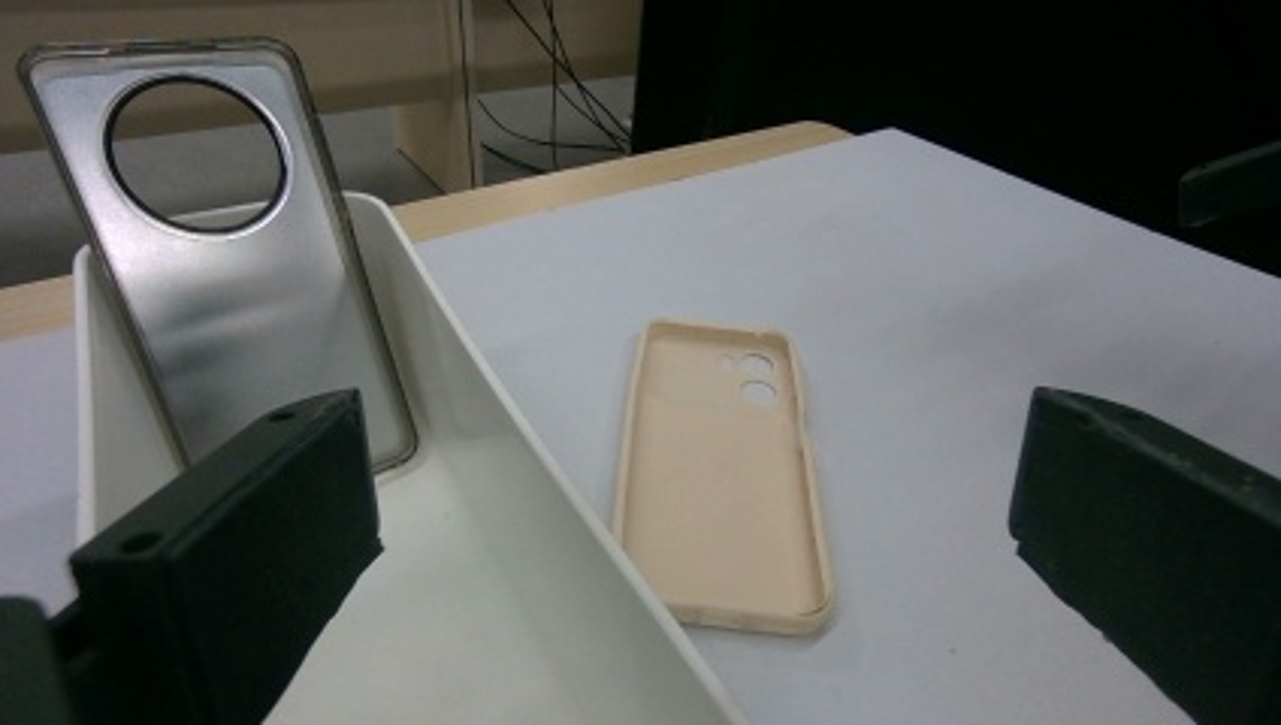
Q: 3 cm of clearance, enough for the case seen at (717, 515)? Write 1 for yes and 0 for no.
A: 0
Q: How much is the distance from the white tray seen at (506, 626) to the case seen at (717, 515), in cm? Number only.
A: 9.3
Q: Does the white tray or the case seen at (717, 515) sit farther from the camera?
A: case
